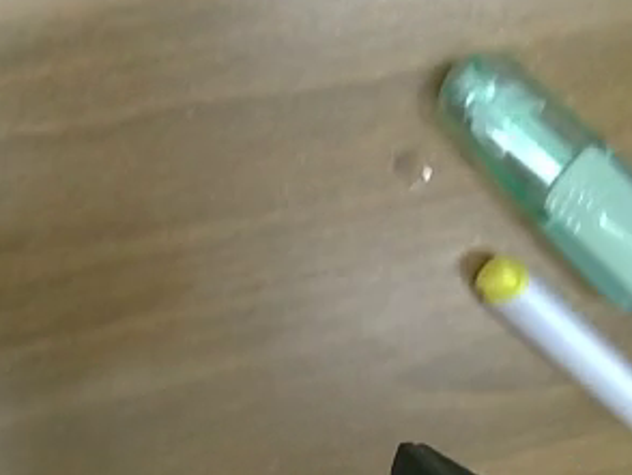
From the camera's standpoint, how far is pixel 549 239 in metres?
0.24

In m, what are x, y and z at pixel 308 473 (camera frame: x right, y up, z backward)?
(-0.002, -0.065, -0.228)

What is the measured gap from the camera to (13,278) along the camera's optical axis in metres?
0.19

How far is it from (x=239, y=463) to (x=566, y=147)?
11.4 centimetres

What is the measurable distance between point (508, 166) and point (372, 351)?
0.188ft

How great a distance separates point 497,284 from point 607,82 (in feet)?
0.19

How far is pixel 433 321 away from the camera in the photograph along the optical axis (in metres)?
0.23

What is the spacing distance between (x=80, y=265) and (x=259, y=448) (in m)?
0.07

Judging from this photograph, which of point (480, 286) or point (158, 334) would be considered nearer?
point (158, 334)

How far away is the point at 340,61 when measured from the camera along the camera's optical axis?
0.21 meters

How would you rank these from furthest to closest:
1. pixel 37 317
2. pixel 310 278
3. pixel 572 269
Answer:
pixel 572 269, pixel 310 278, pixel 37 317

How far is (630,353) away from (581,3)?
0.320 feet

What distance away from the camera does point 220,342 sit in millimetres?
213

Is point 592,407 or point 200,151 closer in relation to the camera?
point 200,151

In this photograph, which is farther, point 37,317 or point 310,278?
point 310,278

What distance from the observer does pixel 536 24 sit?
22.6cm

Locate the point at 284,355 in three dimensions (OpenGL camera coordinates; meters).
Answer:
(-0.008, -0.031, -0.219)

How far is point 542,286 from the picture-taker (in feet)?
0.77

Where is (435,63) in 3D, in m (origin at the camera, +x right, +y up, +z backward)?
(0.028, 0.041, -0.219)

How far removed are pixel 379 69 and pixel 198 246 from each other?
0.199ft

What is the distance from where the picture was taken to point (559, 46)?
0.751 feet

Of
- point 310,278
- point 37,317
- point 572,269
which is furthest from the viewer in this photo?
point 572,269

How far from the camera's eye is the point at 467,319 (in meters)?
0.23
